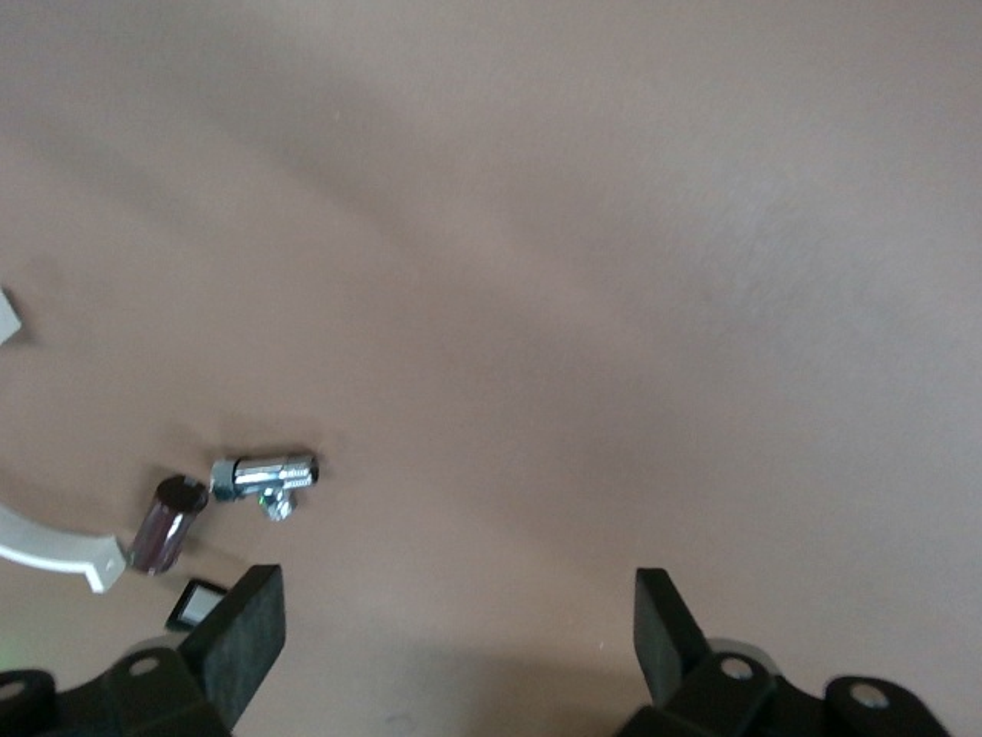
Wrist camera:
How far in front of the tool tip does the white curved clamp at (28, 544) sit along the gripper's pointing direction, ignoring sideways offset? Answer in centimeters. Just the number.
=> 20.1
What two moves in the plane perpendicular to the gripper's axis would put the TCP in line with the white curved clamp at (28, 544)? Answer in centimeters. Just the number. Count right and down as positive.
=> [-28.3, 6.2]
